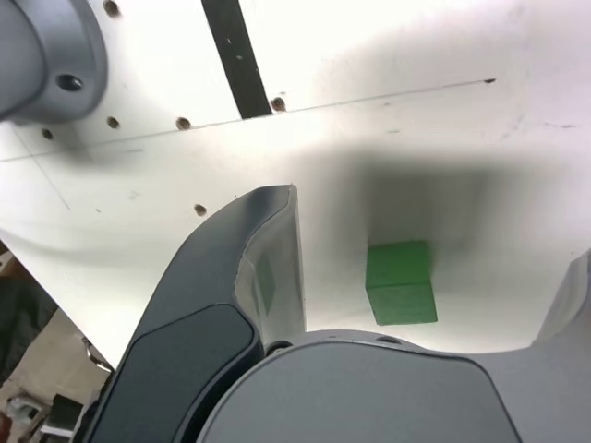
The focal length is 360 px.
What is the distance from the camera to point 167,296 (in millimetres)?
79

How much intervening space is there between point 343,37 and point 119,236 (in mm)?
238

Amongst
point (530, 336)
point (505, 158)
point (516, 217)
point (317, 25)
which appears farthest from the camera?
point (530, 336)

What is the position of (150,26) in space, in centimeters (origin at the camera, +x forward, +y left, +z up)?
(19.6, 7.8, 10.8)

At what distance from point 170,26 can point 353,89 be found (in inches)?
4.13

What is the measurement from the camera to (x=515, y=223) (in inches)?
8.82

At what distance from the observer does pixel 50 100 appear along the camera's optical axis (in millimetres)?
214

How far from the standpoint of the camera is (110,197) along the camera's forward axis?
280mm

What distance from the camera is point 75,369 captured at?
2.360 metres

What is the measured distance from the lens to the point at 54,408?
154.0 centimetres

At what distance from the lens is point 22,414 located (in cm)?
253.9

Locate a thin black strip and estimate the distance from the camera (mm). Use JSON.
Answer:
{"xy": [235, 56], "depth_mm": 197}

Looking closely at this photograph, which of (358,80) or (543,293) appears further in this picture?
(543,293)

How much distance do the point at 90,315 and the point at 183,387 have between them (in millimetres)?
397

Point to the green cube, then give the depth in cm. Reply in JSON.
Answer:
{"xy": [400, 281], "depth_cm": 22.3}

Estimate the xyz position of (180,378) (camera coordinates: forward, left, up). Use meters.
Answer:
(0.062, 0.020, -0.027)

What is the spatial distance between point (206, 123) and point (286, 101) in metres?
0.054

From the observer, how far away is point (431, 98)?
19.0 cm

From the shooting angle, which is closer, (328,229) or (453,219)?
(453,219)
